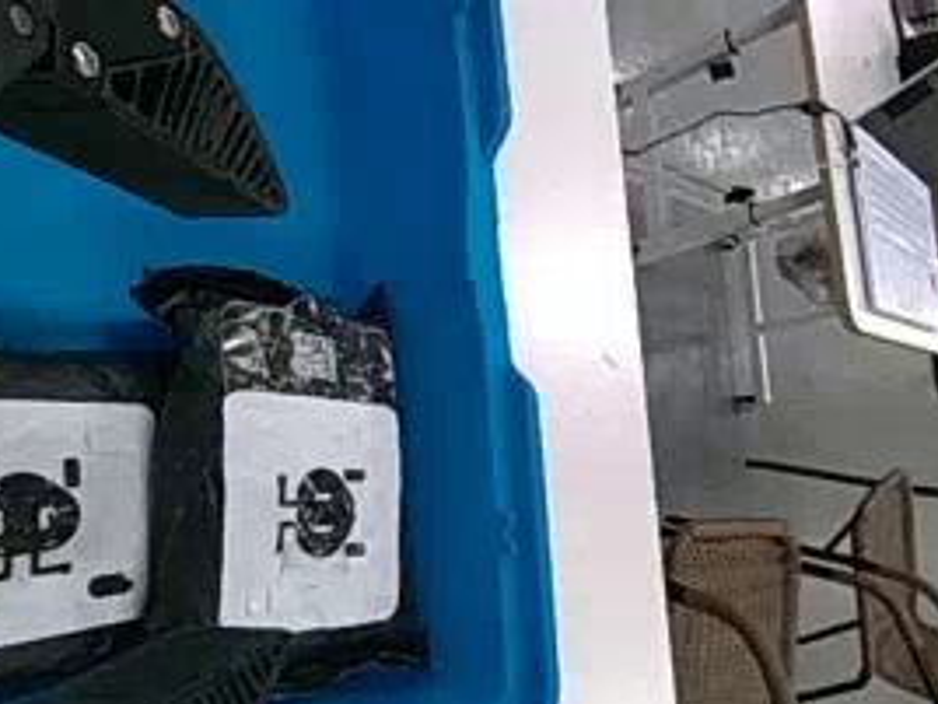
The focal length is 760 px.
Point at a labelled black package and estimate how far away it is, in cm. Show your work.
Location: (40, 422)
Opposite edges: (39, 673), (47, 358)
Size in pixels = √((47 − 39)² + (673 − 358)²) = 315 px
Physical size ≈ 7.8 cm
Depth = focal length × physical size ÷ size in pixels = 760 × 7.8 ÷ 315 = 18.8 cm
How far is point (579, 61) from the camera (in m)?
0.427
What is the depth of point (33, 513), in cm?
17.7
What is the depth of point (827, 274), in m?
1.352
